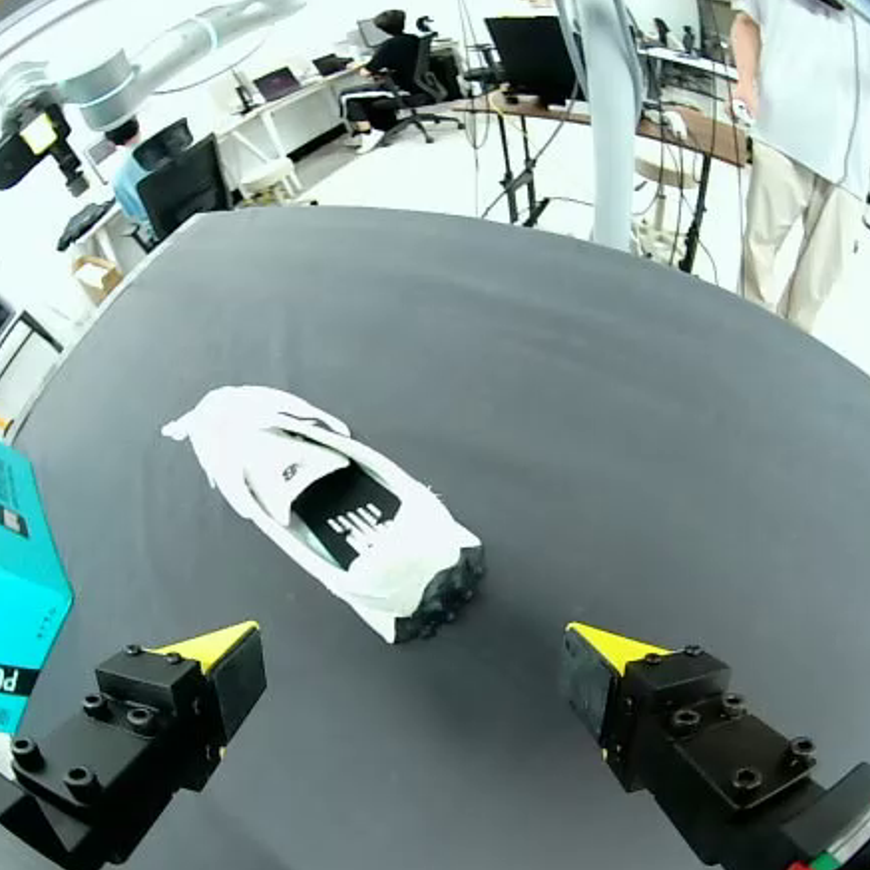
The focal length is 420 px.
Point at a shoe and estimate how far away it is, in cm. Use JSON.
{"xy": [359, 522], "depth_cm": 27.3}
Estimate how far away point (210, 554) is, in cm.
34.0
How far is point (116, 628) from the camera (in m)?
0.327
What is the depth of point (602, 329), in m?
0.349
